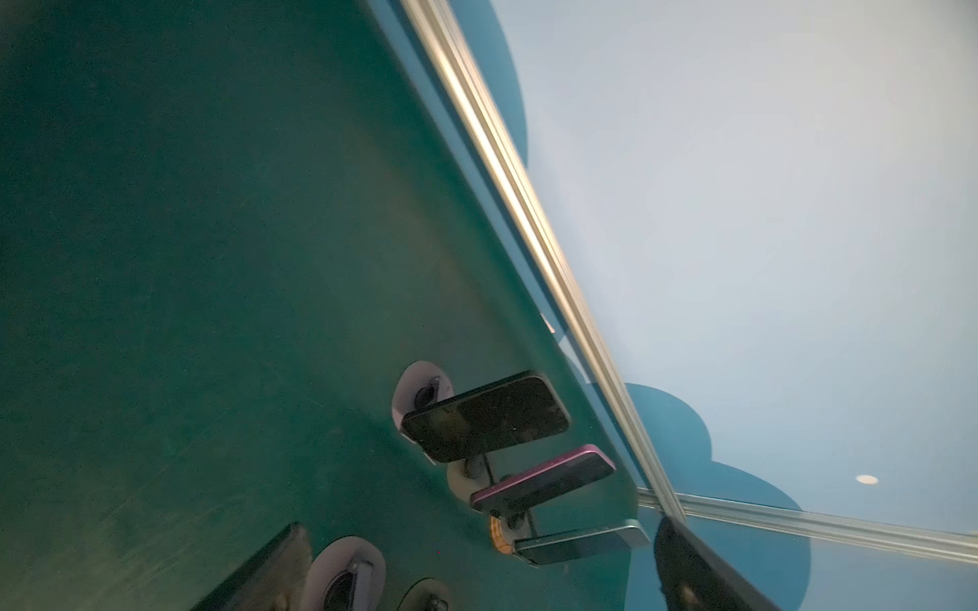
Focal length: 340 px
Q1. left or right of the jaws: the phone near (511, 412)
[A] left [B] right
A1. [B] right

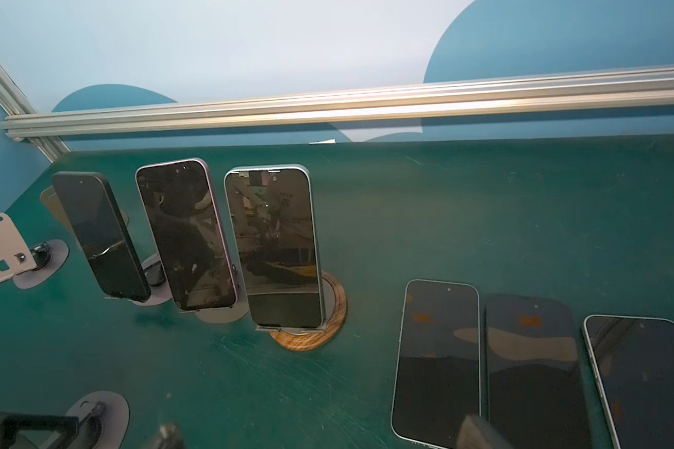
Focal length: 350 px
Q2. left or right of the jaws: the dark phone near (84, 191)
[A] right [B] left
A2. [B] left

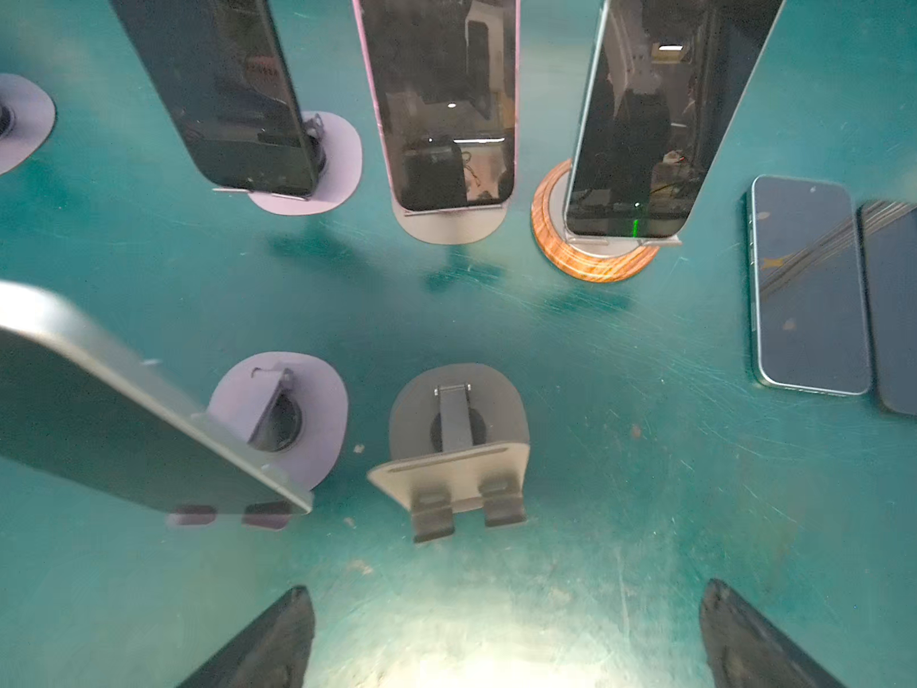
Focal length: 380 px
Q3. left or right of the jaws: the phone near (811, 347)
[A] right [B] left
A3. [A] right

